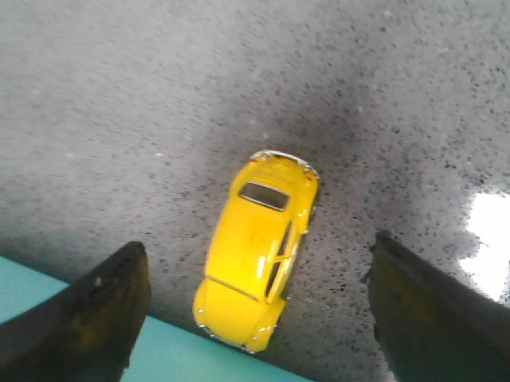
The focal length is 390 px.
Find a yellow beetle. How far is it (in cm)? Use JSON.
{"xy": [263, 223], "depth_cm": 18.2}
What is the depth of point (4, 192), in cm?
28.9
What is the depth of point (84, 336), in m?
0.061
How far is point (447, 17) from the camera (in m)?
0.194
